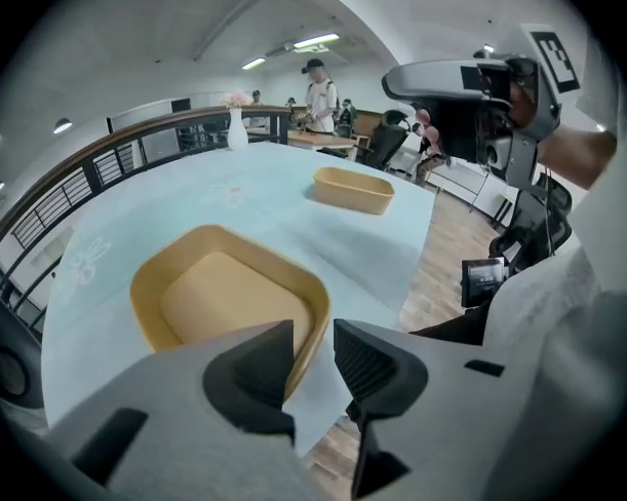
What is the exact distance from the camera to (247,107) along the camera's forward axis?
2.267 feet

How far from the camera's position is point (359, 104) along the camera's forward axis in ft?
10.340

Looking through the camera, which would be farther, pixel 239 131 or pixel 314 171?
pixel 239 131

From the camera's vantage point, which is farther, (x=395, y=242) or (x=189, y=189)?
(x=189, y=189)

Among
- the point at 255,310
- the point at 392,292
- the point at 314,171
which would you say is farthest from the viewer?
the point at 314,171

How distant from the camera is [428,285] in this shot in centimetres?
111.8

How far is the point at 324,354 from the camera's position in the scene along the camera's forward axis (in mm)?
118

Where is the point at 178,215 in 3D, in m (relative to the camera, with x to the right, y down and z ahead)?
(-0.256, -0.066, 0.233)

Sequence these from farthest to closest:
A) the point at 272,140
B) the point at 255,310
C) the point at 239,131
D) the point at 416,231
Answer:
1. the point at 272,140
2. the point at 239,131
3. the point at 416,231
4. the point at 255,310

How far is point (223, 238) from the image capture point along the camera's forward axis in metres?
0.170

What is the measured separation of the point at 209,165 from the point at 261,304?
22.07 inches

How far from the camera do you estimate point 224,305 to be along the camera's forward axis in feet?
0.455

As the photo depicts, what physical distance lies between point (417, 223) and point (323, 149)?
47.27 inches

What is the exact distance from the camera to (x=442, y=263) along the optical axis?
1325mm

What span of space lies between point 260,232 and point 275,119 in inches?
49.90

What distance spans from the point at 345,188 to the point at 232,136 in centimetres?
68.8

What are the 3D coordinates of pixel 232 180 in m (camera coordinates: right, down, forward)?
(-0.211, -0.183, 0.354)

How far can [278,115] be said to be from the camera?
880 mm

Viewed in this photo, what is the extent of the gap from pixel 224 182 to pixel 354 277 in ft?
1.255

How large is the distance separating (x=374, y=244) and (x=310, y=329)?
153 mm

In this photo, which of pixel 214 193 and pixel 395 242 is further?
pixel 214 193

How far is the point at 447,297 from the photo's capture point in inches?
41.35

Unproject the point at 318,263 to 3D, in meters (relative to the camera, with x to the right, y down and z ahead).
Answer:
(0.006, 0.016, 0.189)
